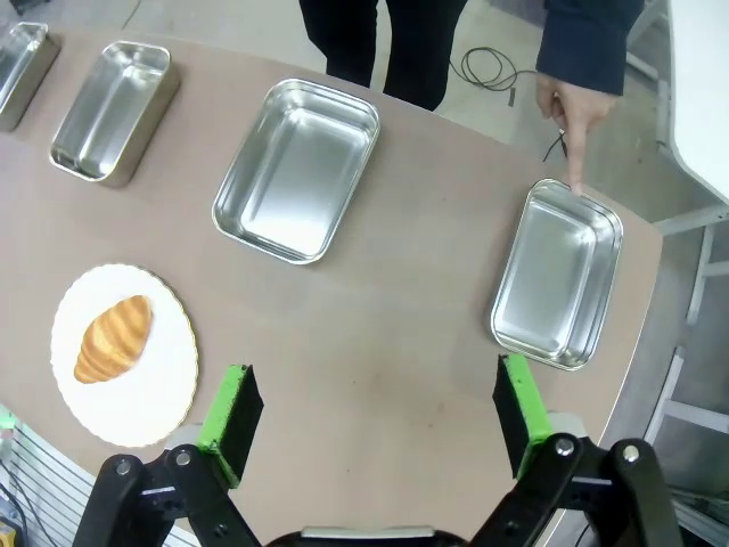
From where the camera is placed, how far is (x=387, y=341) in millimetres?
448

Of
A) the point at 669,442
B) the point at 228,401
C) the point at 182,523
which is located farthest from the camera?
the point at 669,442

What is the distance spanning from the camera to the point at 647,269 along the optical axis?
0.472 m

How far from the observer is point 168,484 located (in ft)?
0.286

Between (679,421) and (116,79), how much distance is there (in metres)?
2.089

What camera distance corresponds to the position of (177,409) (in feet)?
1.398

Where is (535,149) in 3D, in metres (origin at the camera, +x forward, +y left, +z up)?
(1.439, -0.661, 0.510)

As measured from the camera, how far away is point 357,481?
1.418ft

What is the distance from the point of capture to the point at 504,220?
1.525 feet

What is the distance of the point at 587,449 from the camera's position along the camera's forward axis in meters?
0.091

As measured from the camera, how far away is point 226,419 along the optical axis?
0.110 m

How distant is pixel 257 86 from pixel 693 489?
218.7 cm

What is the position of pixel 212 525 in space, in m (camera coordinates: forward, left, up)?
(0.073, 0.033, -0.052)

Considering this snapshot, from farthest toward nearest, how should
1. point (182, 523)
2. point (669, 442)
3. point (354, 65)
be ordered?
point (669, 442) > point (354, 65) > point (182, 523)

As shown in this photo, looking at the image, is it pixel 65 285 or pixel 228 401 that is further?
pixel 65 285

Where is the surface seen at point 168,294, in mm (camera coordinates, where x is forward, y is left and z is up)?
(430, 223, -14)

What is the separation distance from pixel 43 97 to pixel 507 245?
0.719 metres

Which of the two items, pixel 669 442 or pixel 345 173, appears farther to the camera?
pixel 669 442

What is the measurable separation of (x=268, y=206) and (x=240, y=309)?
12.0 centimetres

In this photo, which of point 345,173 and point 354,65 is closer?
point 345,173

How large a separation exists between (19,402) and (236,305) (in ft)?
1.242

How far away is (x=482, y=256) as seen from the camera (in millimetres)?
460

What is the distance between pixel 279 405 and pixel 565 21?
49.4 centimetres
